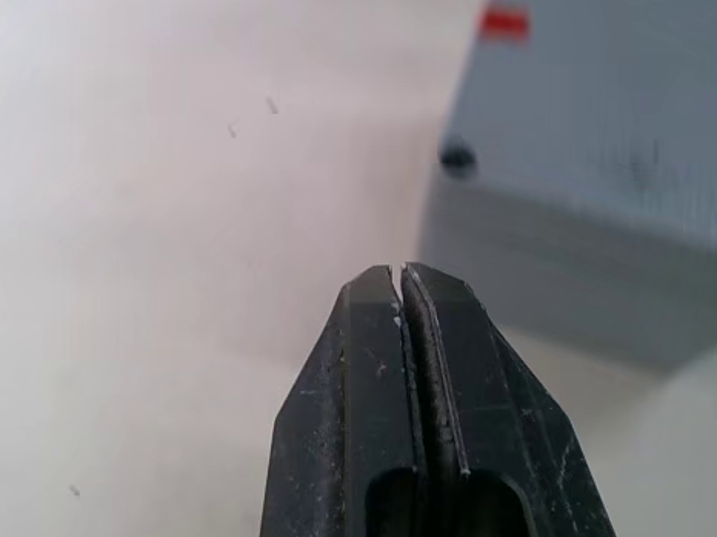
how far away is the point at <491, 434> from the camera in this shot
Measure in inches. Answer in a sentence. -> The point at <491, 434> sits 2.4 inches from the camera.
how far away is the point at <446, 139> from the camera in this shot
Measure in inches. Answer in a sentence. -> The point at <446, 139> sits 4.5 inches from the camera.
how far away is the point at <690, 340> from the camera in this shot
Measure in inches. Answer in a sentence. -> The point at <690, 340> sits 5.3 inches from the camera.
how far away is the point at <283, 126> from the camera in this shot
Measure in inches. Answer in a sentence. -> The point at <283, 126> sits 7.2 inches from the camera.
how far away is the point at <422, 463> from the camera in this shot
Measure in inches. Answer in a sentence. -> The point at <422, 463> sits 2.4 inches from the camera.
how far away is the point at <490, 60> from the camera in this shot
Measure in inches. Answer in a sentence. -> The point at <490, 60> sits 4.9 inches from the camera.
